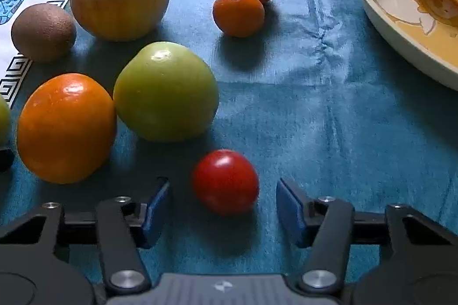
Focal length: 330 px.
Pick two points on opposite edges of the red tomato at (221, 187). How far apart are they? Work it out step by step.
Actual size ~ 2.8 cm
Edge pixels: (204, 205), (248, 161)
Size in the image = sqrt((248 - 204)**2 + (205 - 161)**2) = 62 px
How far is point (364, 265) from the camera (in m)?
0.14
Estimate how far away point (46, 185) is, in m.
0.17
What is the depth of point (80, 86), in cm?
15.7
